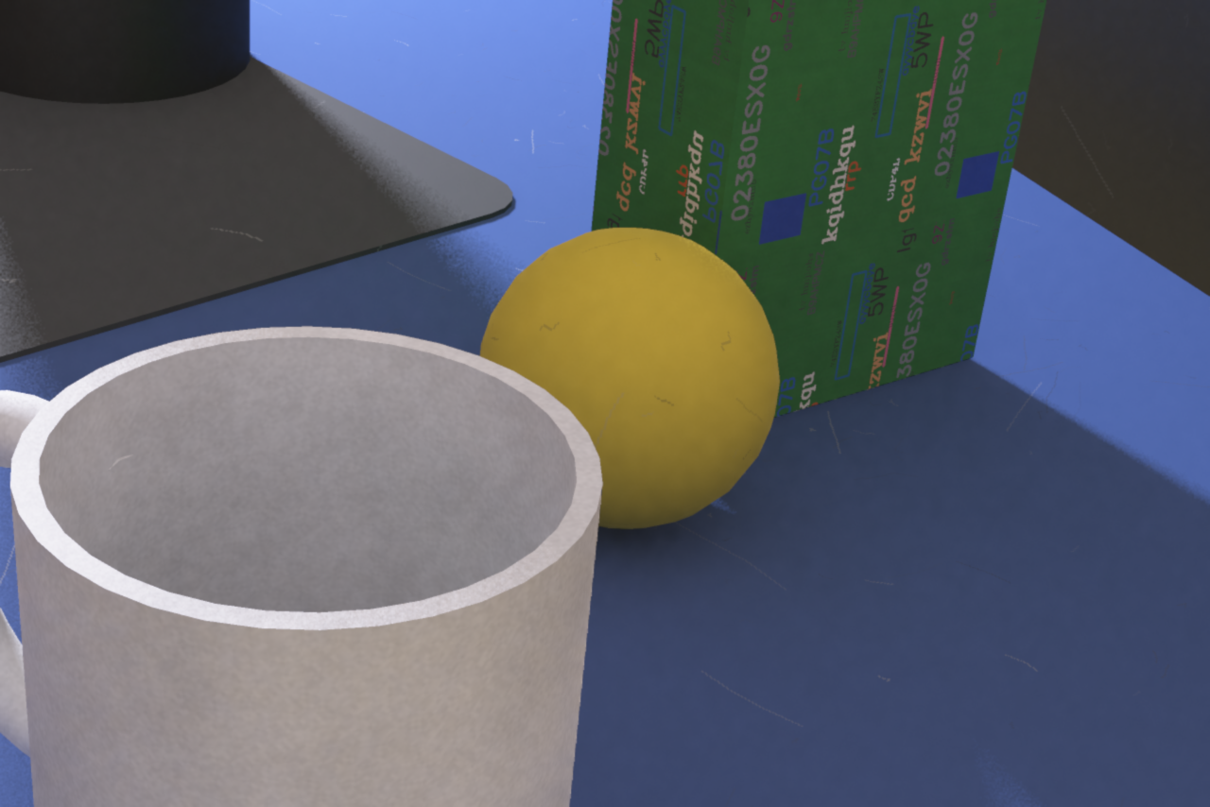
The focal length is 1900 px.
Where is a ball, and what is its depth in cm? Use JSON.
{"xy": [646, 365], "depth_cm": 33.0}
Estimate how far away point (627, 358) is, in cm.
33.0
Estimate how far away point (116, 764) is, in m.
0.204
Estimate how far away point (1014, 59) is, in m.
0.402
